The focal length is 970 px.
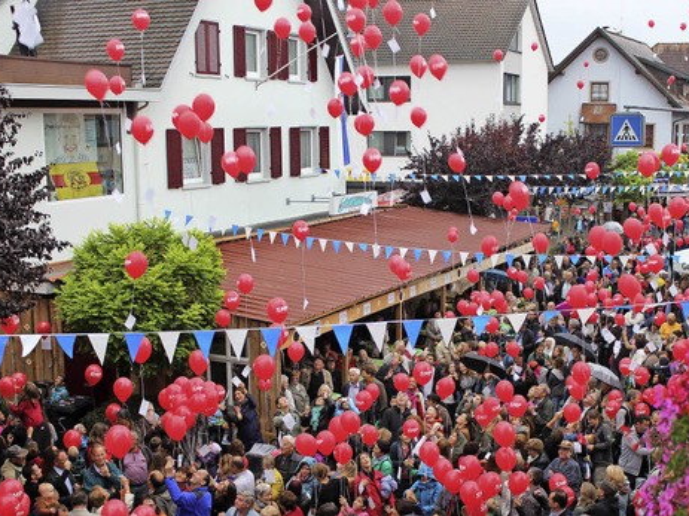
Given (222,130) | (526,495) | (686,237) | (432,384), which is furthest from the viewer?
(686,237)

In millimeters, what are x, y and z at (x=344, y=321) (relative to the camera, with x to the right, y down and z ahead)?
(1, 1094, 16528)

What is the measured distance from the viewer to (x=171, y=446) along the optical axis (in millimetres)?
12344

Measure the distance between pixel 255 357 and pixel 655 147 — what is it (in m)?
39.0

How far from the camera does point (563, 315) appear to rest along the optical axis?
18.3 m

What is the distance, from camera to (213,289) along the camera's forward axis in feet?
49.3

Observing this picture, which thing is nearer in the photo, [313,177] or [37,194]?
[37,194]

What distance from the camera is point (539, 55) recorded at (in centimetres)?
4298

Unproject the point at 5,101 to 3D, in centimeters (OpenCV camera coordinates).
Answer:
(-439, -202, 1269)

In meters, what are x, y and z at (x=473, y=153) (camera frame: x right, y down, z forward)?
(4.19, -3.37, 31.11)

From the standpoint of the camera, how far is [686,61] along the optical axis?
6329 cm

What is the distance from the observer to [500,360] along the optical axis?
15.2 m

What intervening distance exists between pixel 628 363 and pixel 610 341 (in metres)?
1.59

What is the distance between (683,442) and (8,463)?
8.49 meters

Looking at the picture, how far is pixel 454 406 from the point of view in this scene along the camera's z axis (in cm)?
1396

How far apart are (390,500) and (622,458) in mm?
3004

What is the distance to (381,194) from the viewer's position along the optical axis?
108 ft

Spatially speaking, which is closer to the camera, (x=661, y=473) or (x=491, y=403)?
(x=661, y=473)

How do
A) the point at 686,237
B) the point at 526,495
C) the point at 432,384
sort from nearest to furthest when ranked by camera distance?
the point at 526,495 < the point at 432,384 < the point at 686,237

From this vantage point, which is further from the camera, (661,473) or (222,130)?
(222,130)

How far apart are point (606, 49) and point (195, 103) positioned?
130 feet

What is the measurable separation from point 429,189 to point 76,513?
2207 cm

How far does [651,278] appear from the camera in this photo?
2071 cm
